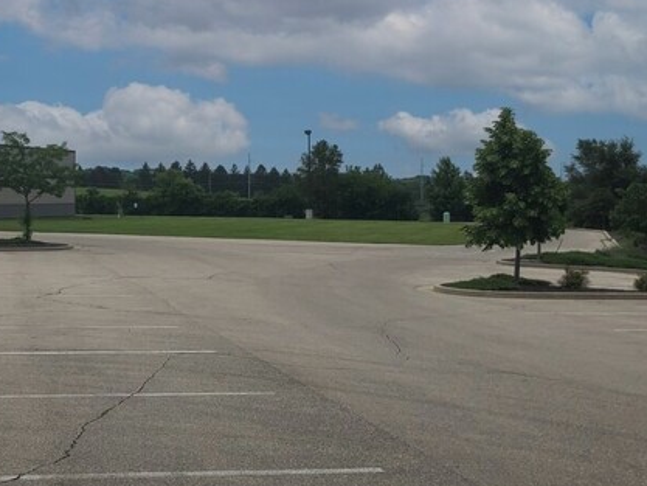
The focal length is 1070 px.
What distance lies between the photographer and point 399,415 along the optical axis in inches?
379

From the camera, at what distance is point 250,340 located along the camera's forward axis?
1508cm

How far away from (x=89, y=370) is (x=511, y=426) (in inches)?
189

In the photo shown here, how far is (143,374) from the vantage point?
11472 mm

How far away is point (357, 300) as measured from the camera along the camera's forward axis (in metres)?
23.3

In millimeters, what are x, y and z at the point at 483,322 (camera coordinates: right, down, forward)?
(2814, 1403, 19423)

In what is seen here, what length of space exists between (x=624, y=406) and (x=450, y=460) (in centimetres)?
334

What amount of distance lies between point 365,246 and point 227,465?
46.8 meters

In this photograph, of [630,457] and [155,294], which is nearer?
[630,457]

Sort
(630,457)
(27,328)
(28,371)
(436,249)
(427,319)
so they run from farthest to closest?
(436,249)
(427,319)
(27,328)
(28,371)
(630,457)

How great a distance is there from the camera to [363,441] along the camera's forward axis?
27.6ft

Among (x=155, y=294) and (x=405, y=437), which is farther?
(x=155, y=294)

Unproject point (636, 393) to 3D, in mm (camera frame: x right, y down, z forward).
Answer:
(3207, 1548, 11446)

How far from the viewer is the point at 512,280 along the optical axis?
90.1 feet

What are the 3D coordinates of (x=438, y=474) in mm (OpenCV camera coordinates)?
(772, 1572, 7430)

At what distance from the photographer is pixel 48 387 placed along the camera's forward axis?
10.5m

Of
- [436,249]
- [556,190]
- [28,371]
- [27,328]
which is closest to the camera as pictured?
[28,371]

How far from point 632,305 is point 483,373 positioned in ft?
41.3

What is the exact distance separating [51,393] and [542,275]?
25.3 m

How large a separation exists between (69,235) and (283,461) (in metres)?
55.5

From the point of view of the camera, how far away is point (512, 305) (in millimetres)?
23457

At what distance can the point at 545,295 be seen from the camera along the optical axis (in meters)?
25.6

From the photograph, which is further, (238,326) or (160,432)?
(238,326)
